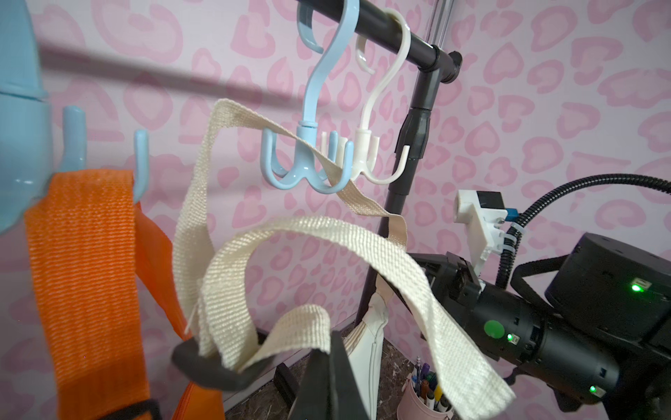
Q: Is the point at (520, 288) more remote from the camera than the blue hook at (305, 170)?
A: yes
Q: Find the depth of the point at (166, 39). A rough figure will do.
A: 28 cm
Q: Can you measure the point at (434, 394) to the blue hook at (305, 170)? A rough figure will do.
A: 57 cm
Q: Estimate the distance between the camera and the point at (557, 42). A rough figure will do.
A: 46 cm
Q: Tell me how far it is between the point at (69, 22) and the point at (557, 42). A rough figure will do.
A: 75 cm
